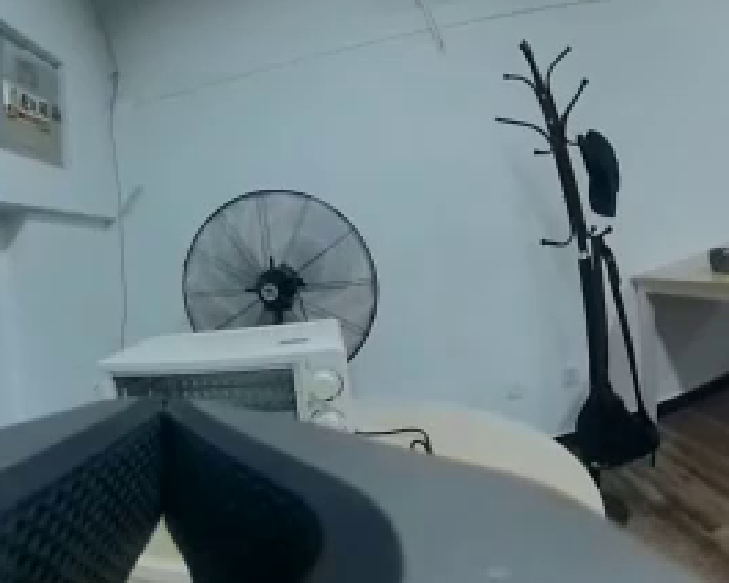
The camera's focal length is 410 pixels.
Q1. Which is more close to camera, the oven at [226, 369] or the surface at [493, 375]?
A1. The oven at [226, 369].

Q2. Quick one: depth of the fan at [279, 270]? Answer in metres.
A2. Roughly 1.649 m.

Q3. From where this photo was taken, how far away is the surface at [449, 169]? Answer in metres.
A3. Roughly 2.049 m.

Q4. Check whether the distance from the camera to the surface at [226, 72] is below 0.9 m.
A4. No.

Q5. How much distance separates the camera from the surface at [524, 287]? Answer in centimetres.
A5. Roughly 213.7 cm.

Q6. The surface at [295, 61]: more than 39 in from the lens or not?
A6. Yes.

